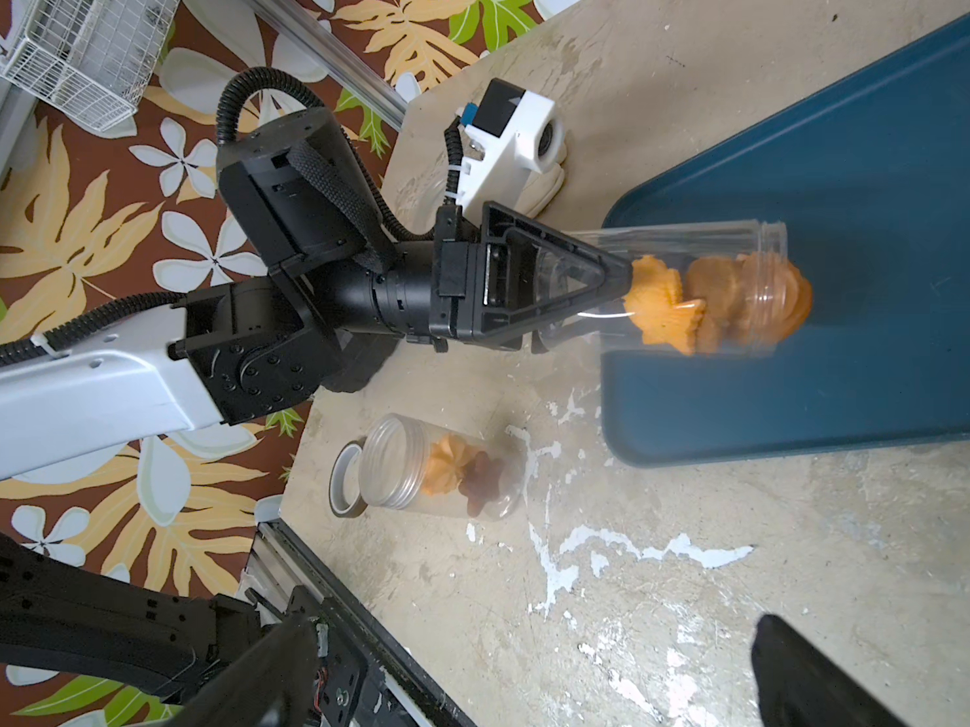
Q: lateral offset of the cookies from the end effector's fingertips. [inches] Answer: 3.4 to the right
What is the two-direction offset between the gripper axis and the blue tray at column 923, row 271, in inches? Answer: 8.3 to the right, 1.4 up
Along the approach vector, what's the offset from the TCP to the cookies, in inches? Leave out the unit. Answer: 5.6
